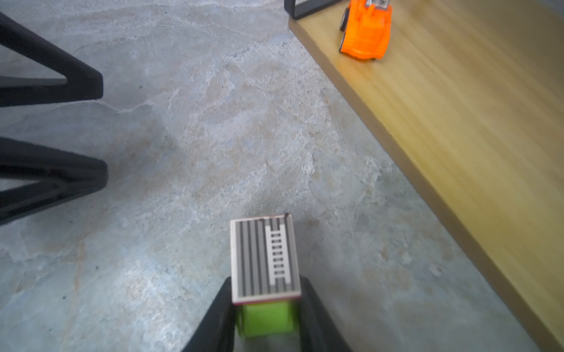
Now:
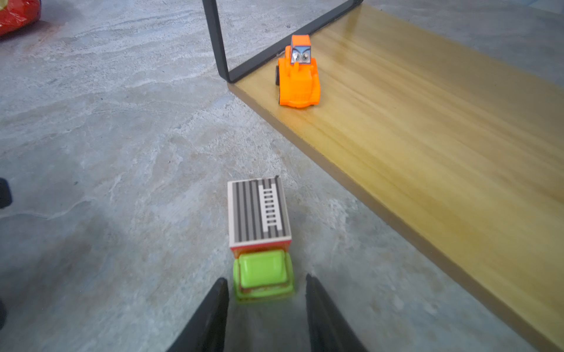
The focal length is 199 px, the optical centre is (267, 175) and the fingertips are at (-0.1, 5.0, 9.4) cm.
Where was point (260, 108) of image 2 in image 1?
[318, 52]
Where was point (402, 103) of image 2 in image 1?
[474, 77]
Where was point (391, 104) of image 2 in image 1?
[461, 76]
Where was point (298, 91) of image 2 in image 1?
[364, 39]
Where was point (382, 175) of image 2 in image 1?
[428, 145]
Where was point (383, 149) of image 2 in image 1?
[436, 120]
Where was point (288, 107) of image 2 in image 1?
[347, 56]
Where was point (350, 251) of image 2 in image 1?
[373, 205]
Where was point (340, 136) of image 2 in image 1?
[394, 97]
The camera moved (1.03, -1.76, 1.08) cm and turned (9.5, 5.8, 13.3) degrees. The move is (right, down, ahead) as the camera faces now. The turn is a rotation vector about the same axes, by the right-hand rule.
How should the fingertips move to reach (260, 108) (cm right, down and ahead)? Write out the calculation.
In image 1: (318, 52)
Lens distortion: small, but non-square pixels can throw off triangulation
Depth by eye: about 15.6 cm
Right of the camera: about -0.5 cm
Down from the camera: about -4.9 cm
Offset = (right, down, depth) - fingertips = (-0.5, -4.9, 15.6) - (-0.1, 5.0, 9.4) = (-0.4, -9.9, 6.2) cm
Is that point where the fingertips would close? no
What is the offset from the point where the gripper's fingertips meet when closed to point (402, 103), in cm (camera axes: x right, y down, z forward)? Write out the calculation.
In image 1: (474, 77)
Lens distortion: small
Corrected for the turn = (474, 77) rotated by (-9.5, -5.8, -13.3) degrees = (404, 86)
Shift in y = 86 - 103 = -17 px
Pixels from centre = 86 - 175 = -89 px
Depth = (focal length * move down - pixels from centre * move ahead) / shift = (199 * (-1.76) - (-89) * 1.08) / (-17) = (-350.24 - (-96.12)) / (-17) = -254.12 / (-17) = 14.9 cm
Right of the camera: about 10.3 cm
Down from the camera: about -5.1 cm
Offset = (right, down, depth) - fingertips = (10.3, -5.1, 14.9) - (-0.1, 5.0, 9.4) = (10.4, -10.1, 5.5) cm
Is that point where the fingertips would close? no
